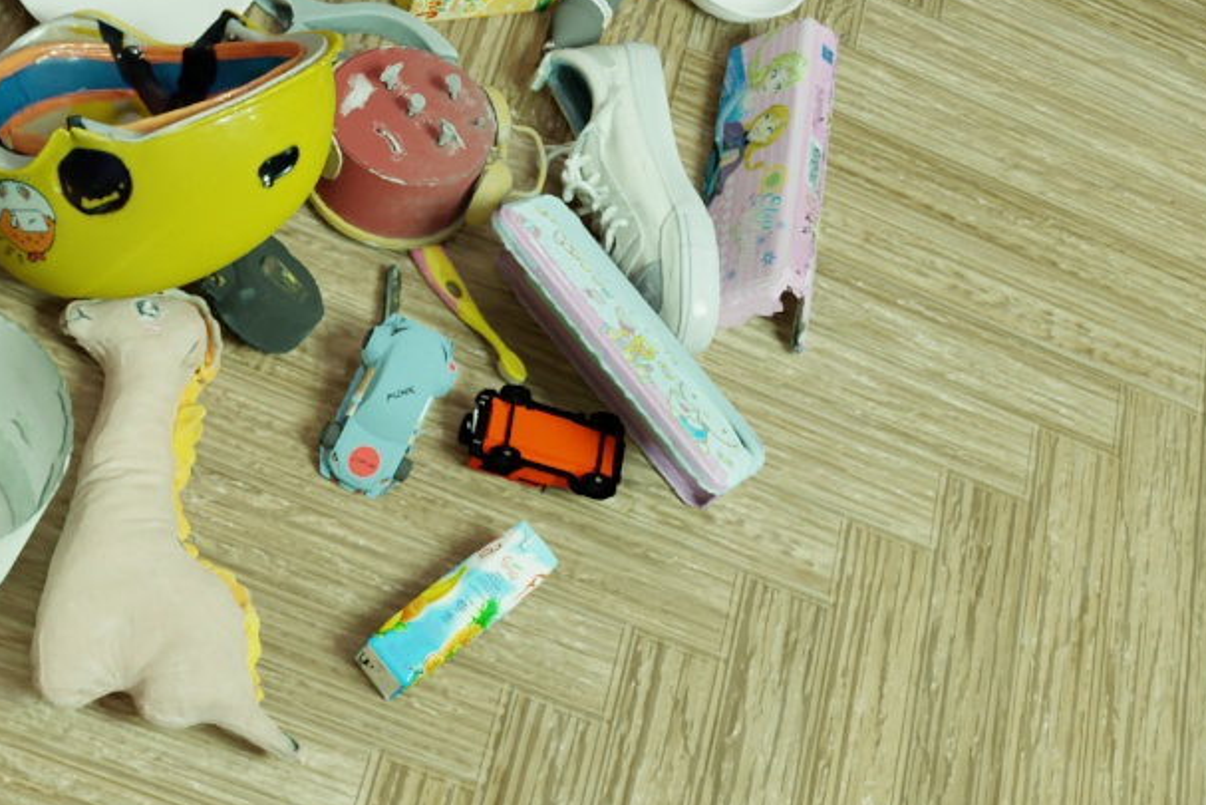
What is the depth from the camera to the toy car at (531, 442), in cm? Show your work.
Edge pixels: (464, 415), (622, 465)
True span across the line of sight ≈ 10.1 cm
Span in pixels = √((622 - 464)² + (465 - 415)²) = 166 px
Focal length ≈ 1820 px
Distance = focal length · true span / span in pixels = 1820 · 10.1 / 166 = 110.7 cm
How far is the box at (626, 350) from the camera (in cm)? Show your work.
Edge pixels: (502, 204), (735, 486)
True span across the line of sight ≈ 22.2 cm
Span in pixels = √((735 - 502)² + (486 - 204)²) = 366 px
Distance = focal length · true span / span in pixels = 1820 · 22.2 / 366 = 110.4 cm
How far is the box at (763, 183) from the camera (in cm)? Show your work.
Edge pixels: (782, 26), (748, 321)
True span across the line of sight ≈ 20.3 cm
Span in pixels = √((782 - 748)² + (321 - 26)²) = 297 px
Distance = focal length · true span / span in pixels = 1820 · 20.3 / 297 = 124.4 cm
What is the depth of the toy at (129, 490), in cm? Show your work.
Edge pixels: (87, 299), (167, 728)
True span across the line of sight ≈ 24.5 cm
Span in pixels = √((167 - 87)² + (728 - 299)²) = 436 px
Distance = focal length · true span / span in pixels = 1820 · 24.5 / 436 = 102.3 cm
